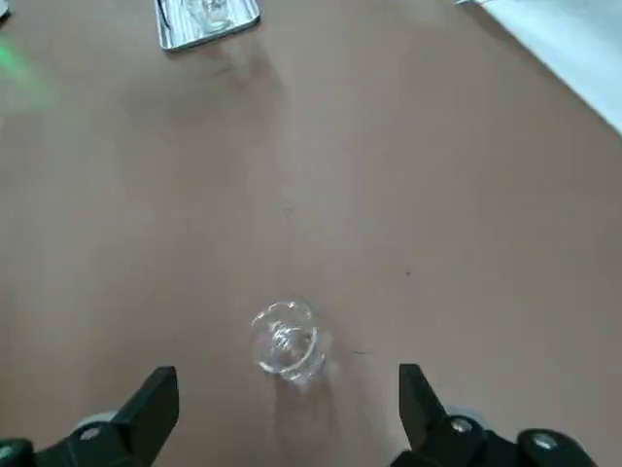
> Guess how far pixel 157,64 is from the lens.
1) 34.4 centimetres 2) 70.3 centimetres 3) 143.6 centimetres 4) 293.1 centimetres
2
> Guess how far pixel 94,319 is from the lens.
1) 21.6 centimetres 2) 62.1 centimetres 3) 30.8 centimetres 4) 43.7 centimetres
4
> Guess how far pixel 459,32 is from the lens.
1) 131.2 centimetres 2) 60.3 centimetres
2
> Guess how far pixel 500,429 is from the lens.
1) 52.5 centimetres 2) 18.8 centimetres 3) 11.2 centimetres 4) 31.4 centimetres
4
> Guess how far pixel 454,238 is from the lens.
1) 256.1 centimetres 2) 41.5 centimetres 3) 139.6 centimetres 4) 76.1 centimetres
2
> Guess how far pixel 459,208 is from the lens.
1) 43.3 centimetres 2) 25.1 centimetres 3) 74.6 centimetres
1
